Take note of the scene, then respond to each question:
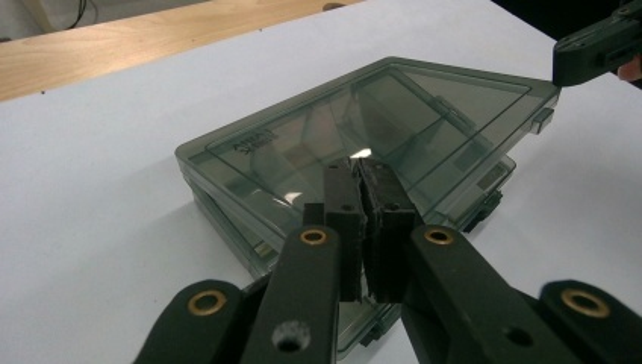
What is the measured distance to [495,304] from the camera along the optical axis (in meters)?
0.051

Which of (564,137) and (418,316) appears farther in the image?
(564,137)

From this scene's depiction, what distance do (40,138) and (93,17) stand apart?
55.79 inches

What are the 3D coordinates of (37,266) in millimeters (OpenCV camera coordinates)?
(-154, 45, 177)

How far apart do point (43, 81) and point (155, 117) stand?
0.115 meters

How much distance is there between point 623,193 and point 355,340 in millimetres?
328

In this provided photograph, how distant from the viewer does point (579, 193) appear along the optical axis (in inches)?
11.93

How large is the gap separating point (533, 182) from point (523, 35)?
0.953 feet

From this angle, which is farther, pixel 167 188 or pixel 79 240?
pixel 167 188

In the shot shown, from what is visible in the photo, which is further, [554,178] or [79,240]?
[554,178]

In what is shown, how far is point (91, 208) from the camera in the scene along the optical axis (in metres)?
0.201

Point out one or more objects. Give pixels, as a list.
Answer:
- box (423, 114)

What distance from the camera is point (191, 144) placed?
0.640 feet

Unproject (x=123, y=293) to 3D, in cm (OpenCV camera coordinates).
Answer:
(-10.8, 6.1, 17.8)

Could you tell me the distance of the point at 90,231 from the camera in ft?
0.635

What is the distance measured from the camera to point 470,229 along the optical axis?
24.1 centimetres

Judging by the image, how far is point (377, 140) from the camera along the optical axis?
0.778ft

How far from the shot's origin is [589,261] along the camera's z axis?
25.9 centimetres
